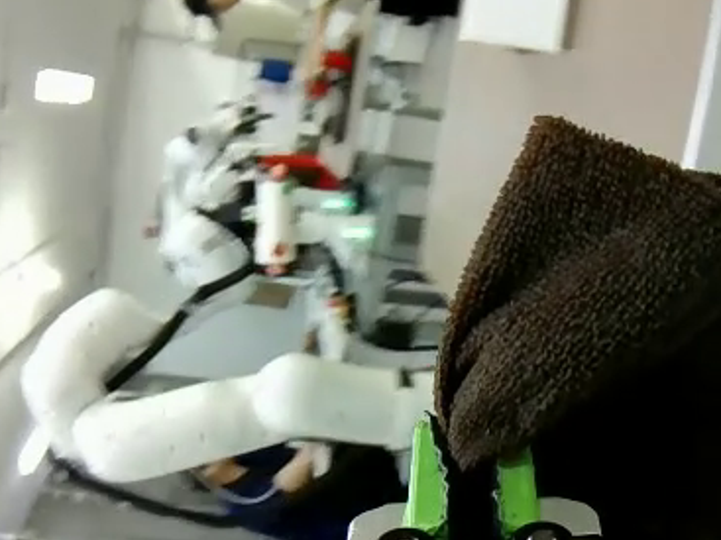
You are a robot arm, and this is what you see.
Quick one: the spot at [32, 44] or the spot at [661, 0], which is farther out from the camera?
The spot at [32, 44].

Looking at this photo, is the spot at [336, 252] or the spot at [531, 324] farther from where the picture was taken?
The spot at [336, 252] sits farther back.

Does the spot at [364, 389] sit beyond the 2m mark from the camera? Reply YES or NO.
NO

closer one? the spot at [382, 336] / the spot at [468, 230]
The spot at [468, 230].

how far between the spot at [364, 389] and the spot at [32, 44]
Straight line: 3.533m.

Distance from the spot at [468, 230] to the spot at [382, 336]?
Roughly 1.614m.

